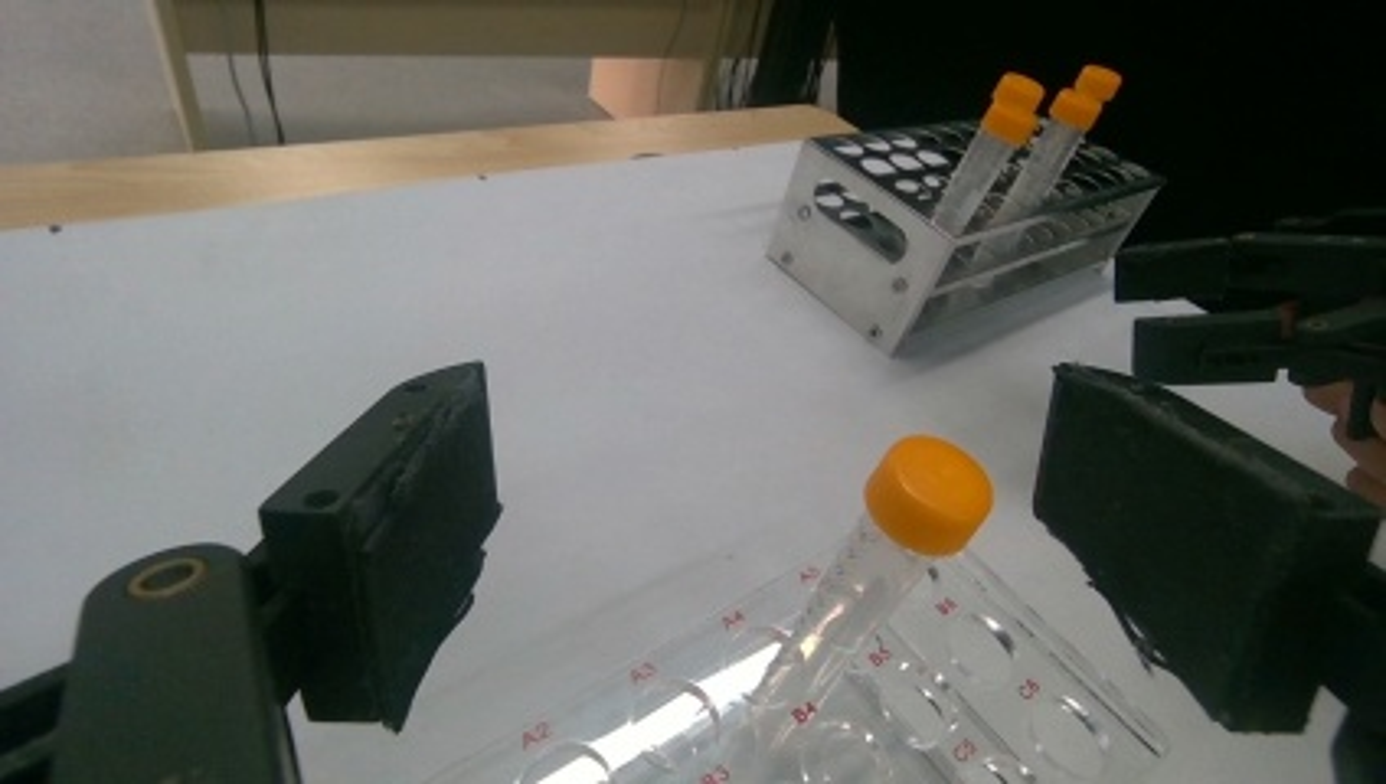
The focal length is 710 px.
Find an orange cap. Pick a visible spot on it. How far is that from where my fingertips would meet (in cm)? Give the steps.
Where the fingertips would meet: pixel (755, 404), depth: about 11.2 cm
Orange cap: pixel (926, 485), depth: about 12.7 cm
Ahead = object depth - fingertip depth = 12.7 - 11.2 = 1.5 cm
Right of the fingertips: about 3.2 cm
Down from the fingertips: about 1.5 cm
Distance = sqrt(ahead^2 + right^2 + down^2) = sqrt(1.5^2 + 3.2^2 + 1.5^2) = 3.8 cm
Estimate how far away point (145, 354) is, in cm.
26.9
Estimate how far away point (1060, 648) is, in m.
0.168
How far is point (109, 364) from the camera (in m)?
0.262
